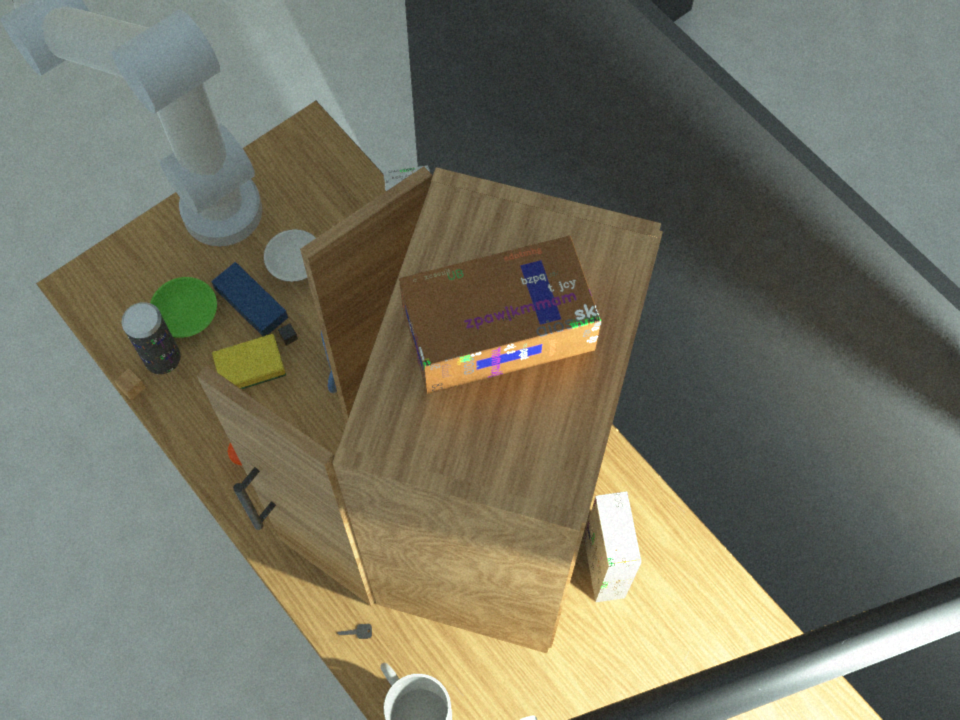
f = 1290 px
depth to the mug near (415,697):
1.7 meters
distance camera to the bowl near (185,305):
1.9 meters
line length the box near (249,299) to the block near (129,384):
0.2 meters
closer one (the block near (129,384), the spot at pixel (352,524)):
The spot at pixel (352,524)
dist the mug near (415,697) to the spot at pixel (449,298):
0.7 meters
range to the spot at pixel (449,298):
1.2 meters
